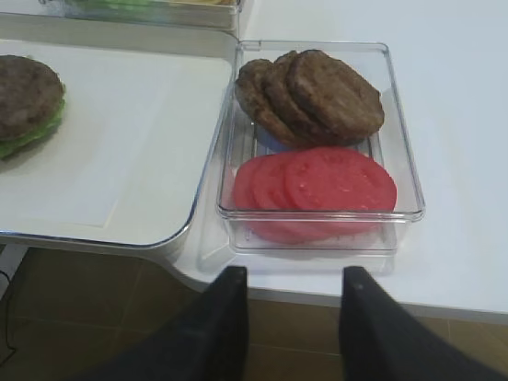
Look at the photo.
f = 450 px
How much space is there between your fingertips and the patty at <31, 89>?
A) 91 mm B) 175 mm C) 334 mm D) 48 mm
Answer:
C)
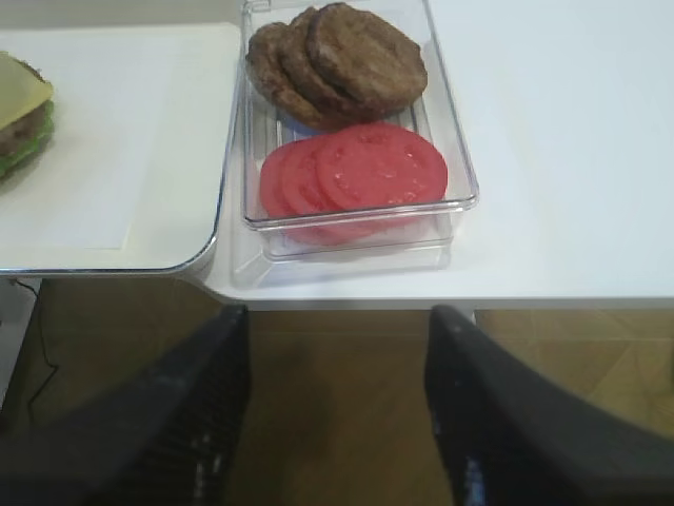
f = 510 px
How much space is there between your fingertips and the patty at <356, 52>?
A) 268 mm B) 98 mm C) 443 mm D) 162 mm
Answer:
A)
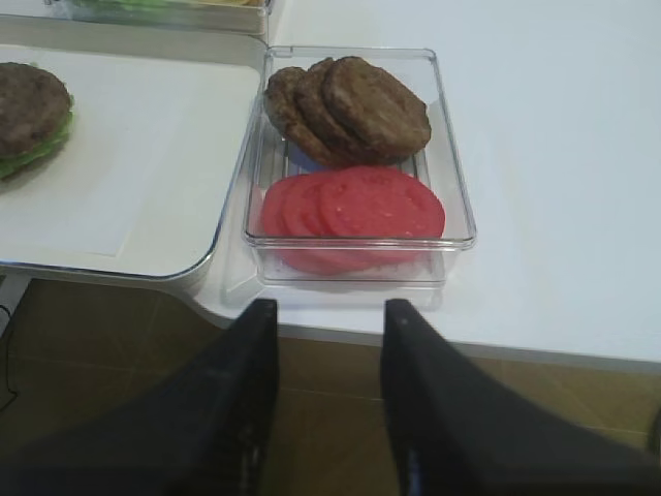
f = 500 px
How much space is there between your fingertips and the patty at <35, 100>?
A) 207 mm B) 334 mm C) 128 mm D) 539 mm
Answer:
B)
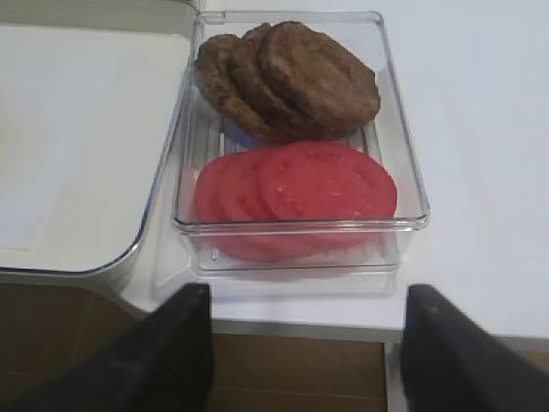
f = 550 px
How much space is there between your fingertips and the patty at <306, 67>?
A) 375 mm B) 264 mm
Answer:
B)
